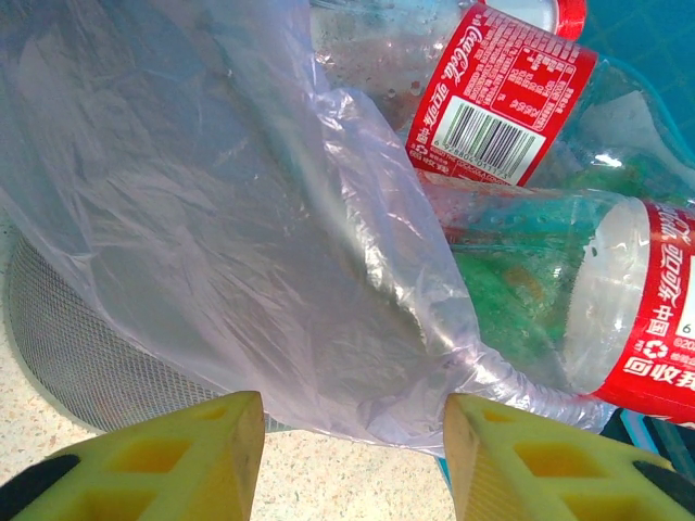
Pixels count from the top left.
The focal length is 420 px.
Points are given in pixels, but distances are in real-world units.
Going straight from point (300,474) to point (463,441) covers 13.3 in.
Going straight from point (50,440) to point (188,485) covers 10.5 in.
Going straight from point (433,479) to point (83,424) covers 15.2 in.
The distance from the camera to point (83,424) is 10.6 in.
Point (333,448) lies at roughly 16.1 in from the camera.
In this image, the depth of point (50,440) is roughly 10.1 in.
